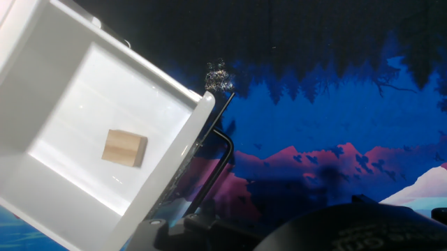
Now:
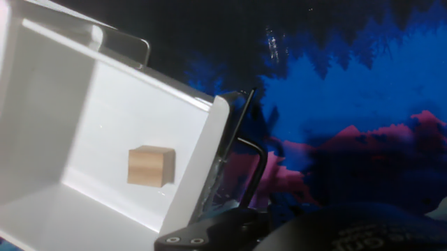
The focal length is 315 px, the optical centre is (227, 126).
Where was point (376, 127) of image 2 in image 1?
[310, 150]
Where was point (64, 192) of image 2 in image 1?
[28, 163]
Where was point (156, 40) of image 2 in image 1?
[138, 43]
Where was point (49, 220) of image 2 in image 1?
[18, 183]
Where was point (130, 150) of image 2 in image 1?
[110, 130]
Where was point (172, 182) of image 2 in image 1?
[140, 166]
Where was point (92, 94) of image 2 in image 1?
[79, 77]
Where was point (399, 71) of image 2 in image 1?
[333, 109]
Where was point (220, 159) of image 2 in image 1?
[197, 143]
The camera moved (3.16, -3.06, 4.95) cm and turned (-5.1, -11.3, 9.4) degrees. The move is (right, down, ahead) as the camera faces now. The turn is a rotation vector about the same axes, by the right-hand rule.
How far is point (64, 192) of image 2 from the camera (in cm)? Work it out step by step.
In image 1: (28, 163)
Lens distortion: small
Corrected for the turn = (28, 163) rotated by (5.1, 11.3, -9.4) degrees = (113, 157)
Parallax in x = 113 - 64 = 49 px
Pixels from centre = 113 - 227 = -114 px
Depth = (focal length * move right - pixels from centre * move ahead) / parallax = (315 * 3.16 - (-114) * 4.95) / 49 = (995.4 - (-564.3)) / 49 = 1559.7 / 49 = 31.8 cm
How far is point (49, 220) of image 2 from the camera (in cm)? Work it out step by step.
In image 1: (18, 183)
Lens distortion: small
Corrected for the turn = (18, 183) rotated by (5.1, 11.3, -9.4) degrees = (108, 175)
Parallax in x = 108 - 49 = 59 px
Pixels from centre = 108 - 227 = -119 px
Depth = (focal length * move right - pixels from centre * move ahead) / parallax = (315 * 3.16 - (-119) * 4.95) / 59 = (995.4 - (-589.05)) / 59 = 1584.45 / 59 = 26.9 cm
